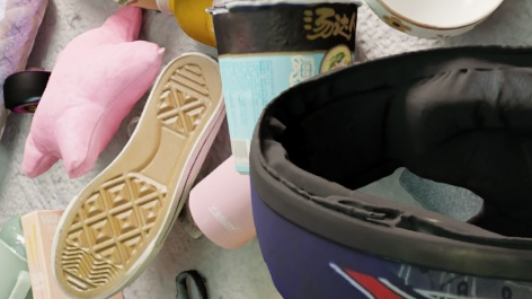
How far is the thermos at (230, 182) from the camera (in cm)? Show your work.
Opposite edges: (334, 47), (223, 247)
Physical span parallel to the image plane ≈ 18.3 cm
Apparent span = √((334 - 223)² + (247 - 47)²) = 229 px
Focal length ≈ 1030 px
Depth = focal length × physical span / apparent span = 1030 × 18.3 / 229 = 82.3 cm
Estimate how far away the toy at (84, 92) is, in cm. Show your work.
Opposite edges: (141, 9), (23, 174)
Physical span parallel to the image plane ≈ 18.5 cm
Apparent span = √((141 - 23)² + (174 - 9)²) = 203 px
Depth = focal length × physical span / apparent span = 1030 × 18.5 / 203 = 93.9 cm
